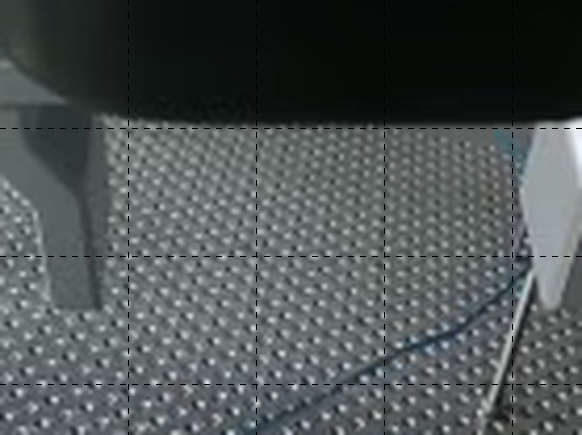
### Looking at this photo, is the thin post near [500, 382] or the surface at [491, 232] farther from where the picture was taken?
The surface at [491, 232].

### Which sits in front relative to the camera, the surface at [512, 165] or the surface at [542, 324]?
The surface at [542, 324].

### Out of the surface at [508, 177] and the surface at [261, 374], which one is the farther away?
The surface at [508, 177].

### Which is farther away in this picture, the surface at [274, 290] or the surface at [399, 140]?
The surface at [399, 140].

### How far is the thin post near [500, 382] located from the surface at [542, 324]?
10.6 centimeters.

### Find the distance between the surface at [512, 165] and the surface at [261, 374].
36.1 centimeters.

